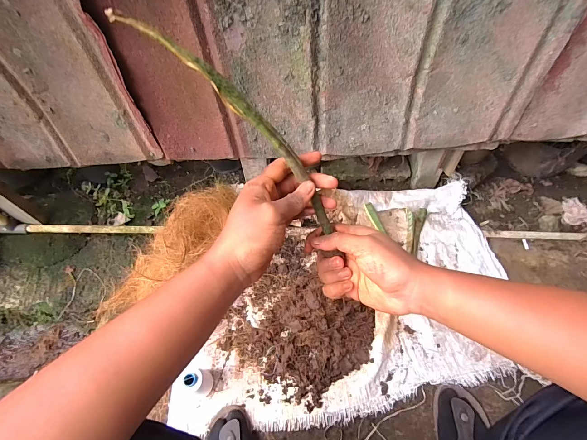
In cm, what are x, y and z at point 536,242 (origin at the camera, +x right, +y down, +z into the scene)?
(67.6, 6.3, 84.1)

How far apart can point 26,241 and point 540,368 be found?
114.1cm

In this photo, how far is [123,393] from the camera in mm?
212

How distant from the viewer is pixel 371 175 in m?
0.927

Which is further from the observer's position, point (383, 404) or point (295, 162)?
point (383, 404)

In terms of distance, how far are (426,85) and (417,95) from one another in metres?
0.025

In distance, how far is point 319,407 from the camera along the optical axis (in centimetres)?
64.5

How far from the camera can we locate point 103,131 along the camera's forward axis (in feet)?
2.195

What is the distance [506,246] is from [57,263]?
1.276 metres

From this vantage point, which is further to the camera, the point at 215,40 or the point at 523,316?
the point at 215,40

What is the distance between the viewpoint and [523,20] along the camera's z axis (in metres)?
0.503

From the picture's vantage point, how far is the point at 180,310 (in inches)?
9.66

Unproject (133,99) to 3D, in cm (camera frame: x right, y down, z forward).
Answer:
(-32.8, -24.7, 59.8)

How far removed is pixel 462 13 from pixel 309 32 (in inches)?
10.10

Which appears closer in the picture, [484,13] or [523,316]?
[523,316]

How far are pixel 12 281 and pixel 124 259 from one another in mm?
316

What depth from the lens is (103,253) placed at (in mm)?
859

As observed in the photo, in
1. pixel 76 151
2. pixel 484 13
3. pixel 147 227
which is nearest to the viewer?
pixel 484 13

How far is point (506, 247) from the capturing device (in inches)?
32.97

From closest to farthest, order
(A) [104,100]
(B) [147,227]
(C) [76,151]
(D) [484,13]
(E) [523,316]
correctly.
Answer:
(E) [523,316] < (D) [484,13] < (A) [104,100] < (C) [76,151] < (B) [147,227]

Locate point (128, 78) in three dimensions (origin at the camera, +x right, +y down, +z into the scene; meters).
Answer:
(-0.323, -0.277, 0.567)

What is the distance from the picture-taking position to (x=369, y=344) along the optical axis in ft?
2.316

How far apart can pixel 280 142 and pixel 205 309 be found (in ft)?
0.577
